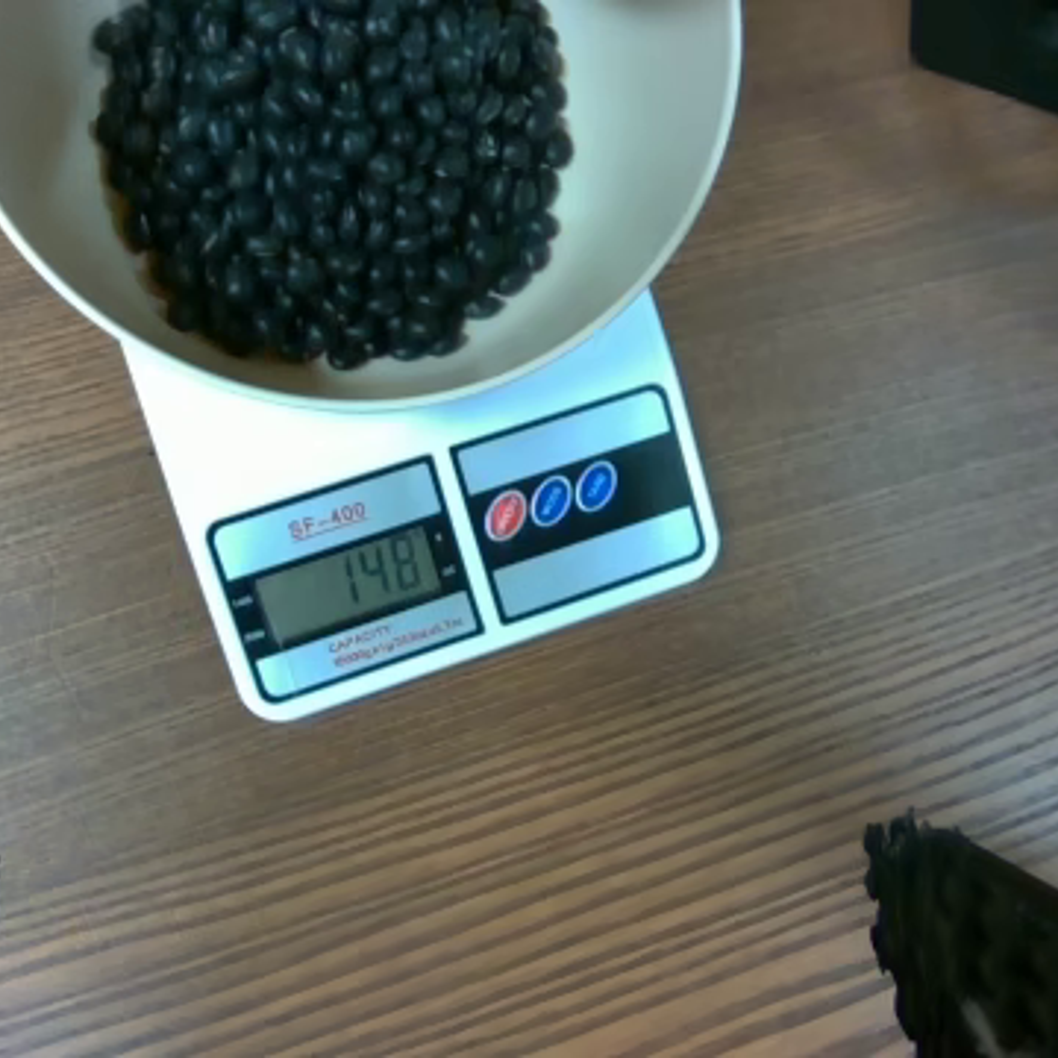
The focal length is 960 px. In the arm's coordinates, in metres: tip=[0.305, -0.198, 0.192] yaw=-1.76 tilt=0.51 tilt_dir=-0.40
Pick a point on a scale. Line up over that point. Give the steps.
Scale: pixel (392, 662)
Spot straight below the gripper: (379, 669)
Offset right in the image ≈ 0.005 m
Offset up in the image ≈ 0.003 m
Image right, in the arm's axes = (cos(yaw), sin(yaw)) = (cos(-1.76), sin(-1.76)) = (-0.188, -0.982)
Image up, in the arm's axes = (-sin(yaw), cos(yaw)) = (0.982, -0.188)
Move = offset right × image right + offset up × image up = 0.005 × (-0.188, -0.982) + 0.003 × (0.982, -0.188) = (0.002, -0.005) m
Target = tip + move = (0.305, -0.198) + (0.002, -0.005) = (0.307, -0.203) m
Distance to move = √(0.002² + (-0.005)²) = 0.005 m
Lined up before the move (within 0.02 m)? 0.005 < 0.02, so yes
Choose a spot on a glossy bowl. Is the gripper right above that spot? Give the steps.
Glossy bowl: pixel (671, 177)
Spot straight below the gripper: (379, 669)
Offset right in the image ≈ 0.062 m
Offset up in the image ≈ 0.120 m
Image right, in the arm's axes = (cos(yaw), sin(yaw)) = (cos(-1.76), sin(-1.76)) = (-0.188, -0.982)
Image up, in the arm's axes = (-sin(yaw), cos(yaw)) = (0.982, -0.188)
Move = offset right × image right + offset up × image up = 0.062 × (-0.188, -0.982) + 0.120 × (0.982, -0.188) = (0.106, -0.083) m
Target = tip + move = (0.305, -0.198) + (0.106, -0.083) = (0.411, -0.281) m
Distance to move = √(0.106² + (-0.083)²) = 0.135 m
Lined up (within 0.02 m)? 0.135 ≥ 0.02, so no
